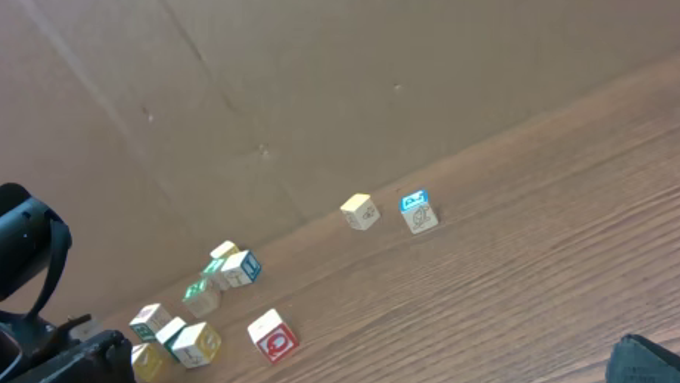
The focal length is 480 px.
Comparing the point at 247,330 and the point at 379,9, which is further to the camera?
the point at 379,9

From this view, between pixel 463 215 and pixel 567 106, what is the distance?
221 millimetres

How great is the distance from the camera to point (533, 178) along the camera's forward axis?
18.51 inches

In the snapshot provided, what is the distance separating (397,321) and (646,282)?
0.622 ft

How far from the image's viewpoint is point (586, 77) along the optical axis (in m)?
0.571

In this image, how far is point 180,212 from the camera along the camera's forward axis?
68.3cm

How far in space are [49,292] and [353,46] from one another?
392 millimetres

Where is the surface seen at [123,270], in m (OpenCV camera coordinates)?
(-0.315, 0.115, 0.731)

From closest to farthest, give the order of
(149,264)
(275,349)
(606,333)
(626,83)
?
(606,333) → (275,349) → (626,83) → (149,264)

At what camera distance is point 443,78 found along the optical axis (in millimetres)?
582

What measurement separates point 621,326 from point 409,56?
392mm

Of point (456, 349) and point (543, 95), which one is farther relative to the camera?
point (543, 95)

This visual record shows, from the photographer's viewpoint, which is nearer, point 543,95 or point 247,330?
point 247,330

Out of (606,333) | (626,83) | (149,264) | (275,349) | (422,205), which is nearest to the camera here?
(606,333)

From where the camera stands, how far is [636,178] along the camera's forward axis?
0.387m

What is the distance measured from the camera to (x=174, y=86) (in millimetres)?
603

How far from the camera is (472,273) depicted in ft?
1.307

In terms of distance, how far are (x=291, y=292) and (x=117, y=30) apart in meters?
0.367

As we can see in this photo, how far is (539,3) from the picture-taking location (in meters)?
0.539

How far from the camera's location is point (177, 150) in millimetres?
641

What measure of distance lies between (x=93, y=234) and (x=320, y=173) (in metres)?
0.339

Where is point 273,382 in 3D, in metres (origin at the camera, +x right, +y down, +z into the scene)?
(-0.055, 0.162, 0.415)

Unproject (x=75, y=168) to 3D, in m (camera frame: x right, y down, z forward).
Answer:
(-0.347, -0.031, 0.662)
